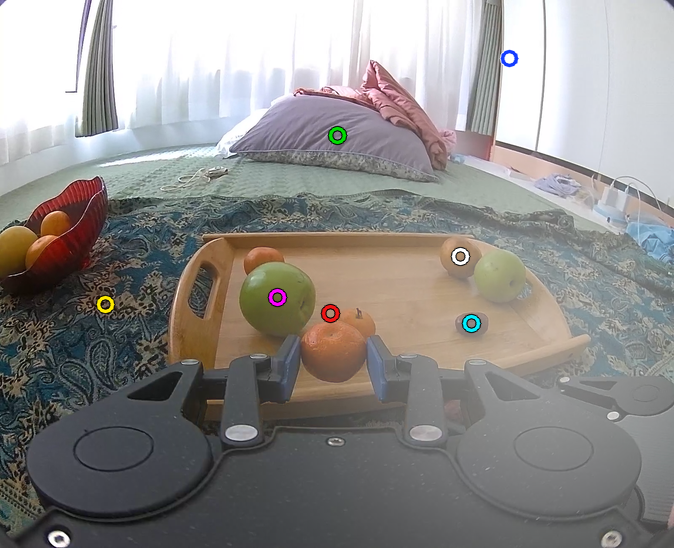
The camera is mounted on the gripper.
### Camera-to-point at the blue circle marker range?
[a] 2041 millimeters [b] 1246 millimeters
[b] 1246 millimeters

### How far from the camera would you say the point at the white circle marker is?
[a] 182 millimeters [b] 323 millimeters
[b] 323 millimeters

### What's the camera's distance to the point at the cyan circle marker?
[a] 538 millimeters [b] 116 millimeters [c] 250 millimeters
[c] 250 millimeters

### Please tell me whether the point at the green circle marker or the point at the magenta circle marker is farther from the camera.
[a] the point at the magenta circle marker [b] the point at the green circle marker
[b] the point at the green circle marker

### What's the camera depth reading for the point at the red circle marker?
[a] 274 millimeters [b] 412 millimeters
[a] 274 millimeters

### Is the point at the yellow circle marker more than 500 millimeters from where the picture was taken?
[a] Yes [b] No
[b] No

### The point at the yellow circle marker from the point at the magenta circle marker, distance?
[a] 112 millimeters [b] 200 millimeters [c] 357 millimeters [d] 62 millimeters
[b] 200 millimeters

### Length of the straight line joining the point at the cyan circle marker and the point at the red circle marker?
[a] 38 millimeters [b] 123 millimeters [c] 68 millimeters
[b] 123 millimeters

